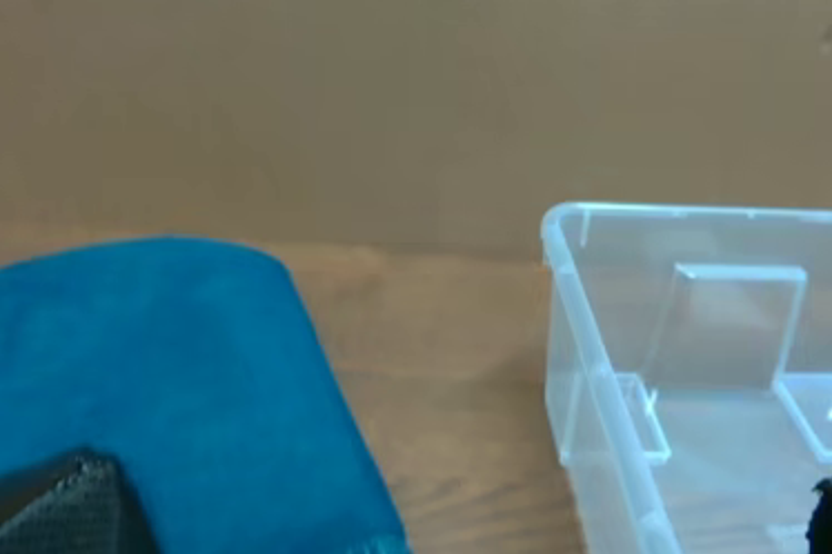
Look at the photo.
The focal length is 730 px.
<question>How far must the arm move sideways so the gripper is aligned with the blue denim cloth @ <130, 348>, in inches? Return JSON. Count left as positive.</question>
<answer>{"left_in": 7.8}</answer>
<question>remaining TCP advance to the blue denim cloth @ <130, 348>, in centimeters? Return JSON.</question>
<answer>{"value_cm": 28.8}</answer>
